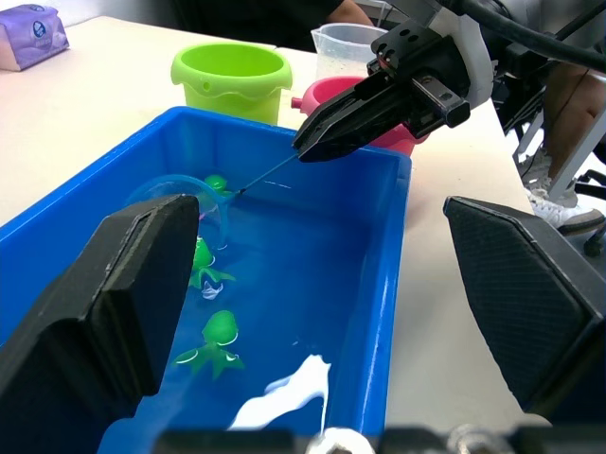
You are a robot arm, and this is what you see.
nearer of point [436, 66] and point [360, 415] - Point [360, 415].
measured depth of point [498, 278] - 8 centimeters.
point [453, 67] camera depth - 20 centimeters.
